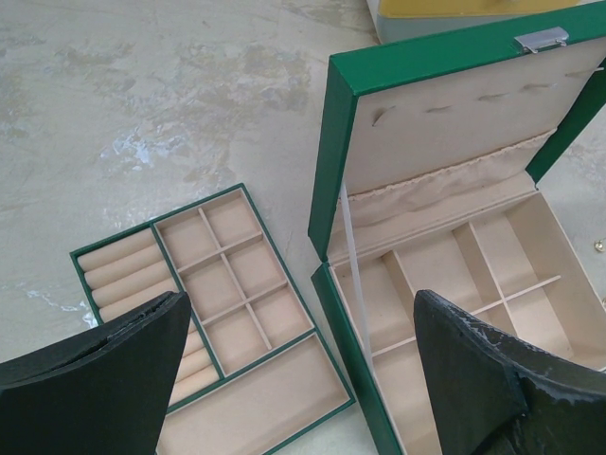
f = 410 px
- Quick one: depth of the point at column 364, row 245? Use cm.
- 33.3 cm.
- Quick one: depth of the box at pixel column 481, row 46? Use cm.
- 20.2 cm.
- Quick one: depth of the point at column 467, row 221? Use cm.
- 37.9 cm.
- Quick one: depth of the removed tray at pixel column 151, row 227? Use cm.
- 35.3 cm.
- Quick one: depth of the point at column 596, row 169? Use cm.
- 47.0 cm.
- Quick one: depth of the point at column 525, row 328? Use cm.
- 38.9 cm.
